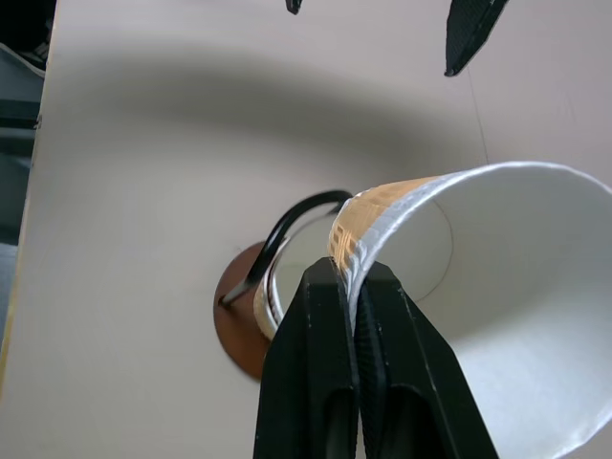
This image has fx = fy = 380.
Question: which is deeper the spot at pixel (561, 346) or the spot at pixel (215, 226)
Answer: spot at pixel (215, 226)

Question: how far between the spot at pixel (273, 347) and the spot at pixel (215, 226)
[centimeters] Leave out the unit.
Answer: 23.5

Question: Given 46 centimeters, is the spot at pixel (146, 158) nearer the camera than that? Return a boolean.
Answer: True

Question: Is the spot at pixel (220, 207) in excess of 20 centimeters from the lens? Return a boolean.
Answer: True

